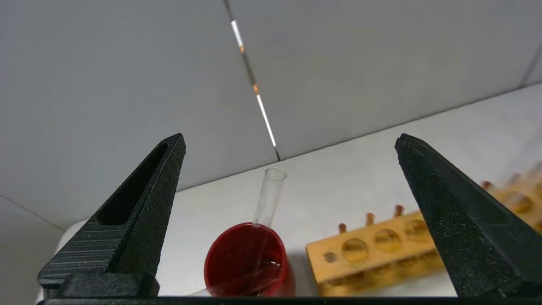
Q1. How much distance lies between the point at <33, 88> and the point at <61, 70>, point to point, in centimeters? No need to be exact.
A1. Around 4cm.

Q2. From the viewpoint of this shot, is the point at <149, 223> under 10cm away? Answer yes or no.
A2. yes

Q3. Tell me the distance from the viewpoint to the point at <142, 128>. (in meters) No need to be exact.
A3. Around 0.37m.

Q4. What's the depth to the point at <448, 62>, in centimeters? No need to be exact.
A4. It's 38cm away.

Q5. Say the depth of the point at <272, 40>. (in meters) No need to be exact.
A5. It's roughly 0.32m from the lens.

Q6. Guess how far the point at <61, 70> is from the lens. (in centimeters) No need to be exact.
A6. 30cm.

